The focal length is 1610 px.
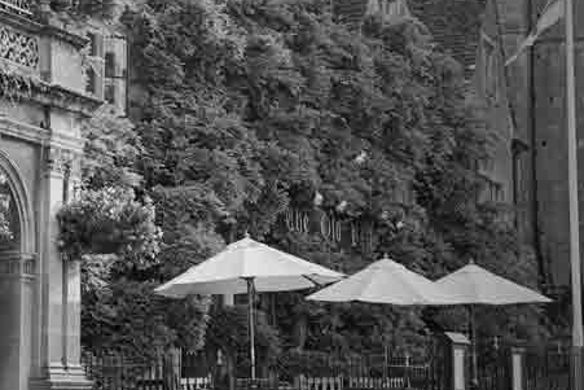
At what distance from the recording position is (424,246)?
38.2m

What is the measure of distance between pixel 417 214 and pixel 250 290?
566 inches

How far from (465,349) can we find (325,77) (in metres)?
9.32

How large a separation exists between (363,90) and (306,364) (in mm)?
7453

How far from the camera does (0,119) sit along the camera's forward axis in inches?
709

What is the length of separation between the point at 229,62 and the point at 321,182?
426 centimetres

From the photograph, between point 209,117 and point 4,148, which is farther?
point 209,117

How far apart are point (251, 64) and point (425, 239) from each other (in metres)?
8.84

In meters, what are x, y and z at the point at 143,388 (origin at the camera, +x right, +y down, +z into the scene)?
(-1.91, 2.47, 20.71)

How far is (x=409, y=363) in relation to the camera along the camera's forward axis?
25.6 meters

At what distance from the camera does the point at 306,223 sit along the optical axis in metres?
34.4

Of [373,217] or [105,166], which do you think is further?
[373,217]

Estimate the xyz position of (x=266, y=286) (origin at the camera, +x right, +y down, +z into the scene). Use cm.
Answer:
(-41, 145, 2544)

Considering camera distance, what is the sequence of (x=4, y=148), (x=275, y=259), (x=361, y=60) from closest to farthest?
(x=4, y=148) → (x=275, y=259) → (x=361, y=60)

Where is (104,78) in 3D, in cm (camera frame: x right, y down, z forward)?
(-320, -199, 2746)

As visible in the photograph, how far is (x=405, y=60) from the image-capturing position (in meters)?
37.9

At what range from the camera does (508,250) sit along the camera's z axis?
1633 inches

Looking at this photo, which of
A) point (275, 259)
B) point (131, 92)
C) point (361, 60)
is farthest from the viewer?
point (361, 60)

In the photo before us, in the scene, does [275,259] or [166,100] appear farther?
[166,100]

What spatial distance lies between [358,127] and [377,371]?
39.5 feet

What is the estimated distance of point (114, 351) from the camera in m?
25.1

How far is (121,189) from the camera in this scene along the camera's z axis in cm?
2008

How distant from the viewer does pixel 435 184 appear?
40.0m
